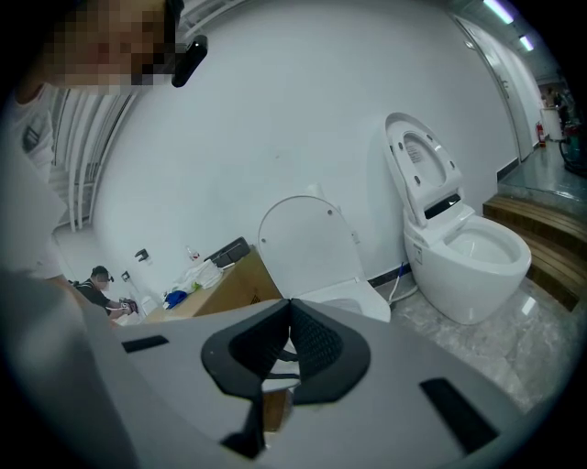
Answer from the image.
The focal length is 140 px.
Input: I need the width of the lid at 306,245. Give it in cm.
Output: 36.1 centimeters
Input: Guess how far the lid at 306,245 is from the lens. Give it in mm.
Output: 518 millimeters
